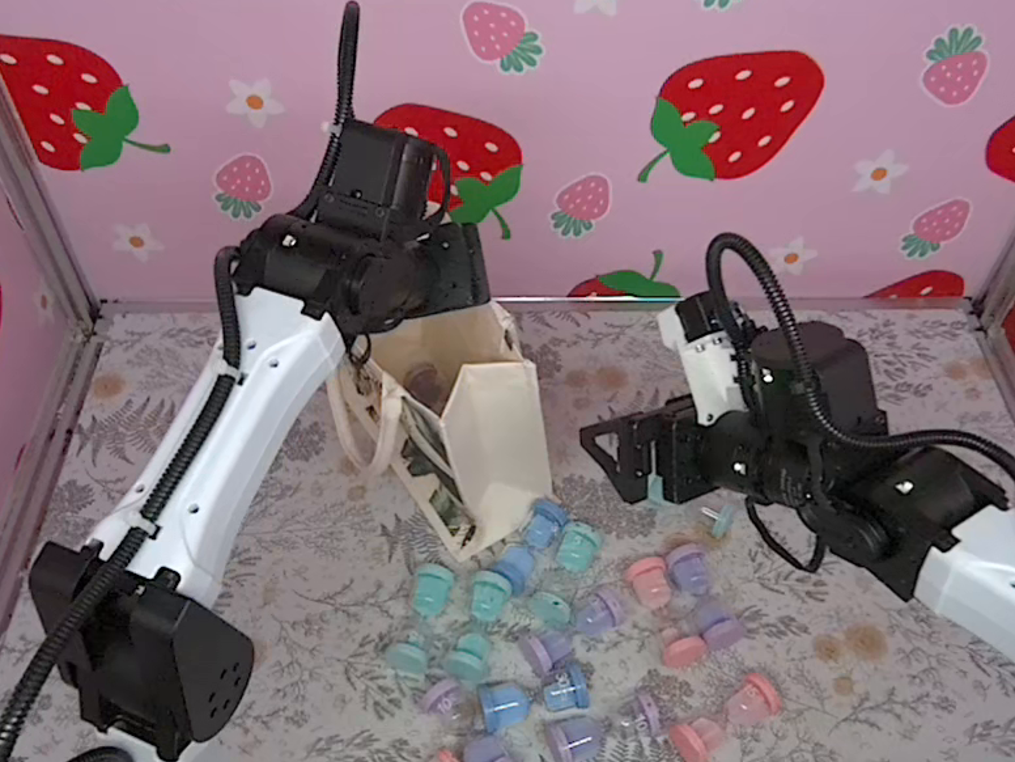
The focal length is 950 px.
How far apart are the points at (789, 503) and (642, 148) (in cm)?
58.7
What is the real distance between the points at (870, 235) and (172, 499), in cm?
98.7
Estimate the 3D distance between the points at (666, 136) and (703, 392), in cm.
49.6
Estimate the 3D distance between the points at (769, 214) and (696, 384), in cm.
56.8
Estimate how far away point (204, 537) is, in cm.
50.6
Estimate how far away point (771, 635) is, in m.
0.948
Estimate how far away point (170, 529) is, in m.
0.501
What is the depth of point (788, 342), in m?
0.565
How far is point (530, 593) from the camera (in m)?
0.961
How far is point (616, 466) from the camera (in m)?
0.700
